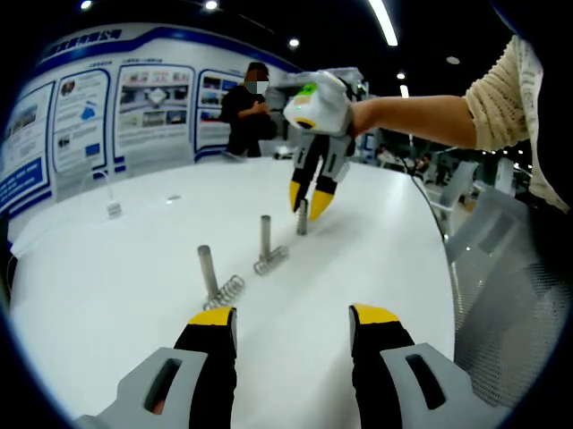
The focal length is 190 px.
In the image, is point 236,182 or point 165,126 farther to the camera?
point 165,126

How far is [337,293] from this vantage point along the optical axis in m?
0.185

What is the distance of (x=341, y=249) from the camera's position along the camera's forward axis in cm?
26.5

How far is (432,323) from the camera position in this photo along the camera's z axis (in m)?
0.132

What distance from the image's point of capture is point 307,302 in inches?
6.78

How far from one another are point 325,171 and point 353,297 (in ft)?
0.540

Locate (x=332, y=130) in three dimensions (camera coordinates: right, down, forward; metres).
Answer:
(0.055, -0.111, 0.218)

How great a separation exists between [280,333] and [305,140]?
25.2cm

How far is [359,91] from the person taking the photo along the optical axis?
84.02 inches

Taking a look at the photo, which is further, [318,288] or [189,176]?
[189,176]

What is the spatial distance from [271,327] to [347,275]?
11.2 cm

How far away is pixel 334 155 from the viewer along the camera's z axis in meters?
0.242

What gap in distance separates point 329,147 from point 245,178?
465mm

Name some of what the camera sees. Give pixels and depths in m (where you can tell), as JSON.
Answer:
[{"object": "person", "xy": [246, 112]}, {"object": "pins", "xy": [207, 269], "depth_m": 0.148}]

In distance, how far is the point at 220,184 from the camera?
1.845ft

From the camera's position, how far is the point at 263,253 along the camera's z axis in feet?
0.744

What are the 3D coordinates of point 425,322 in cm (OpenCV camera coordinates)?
(14.0, 10.6, 13.6)
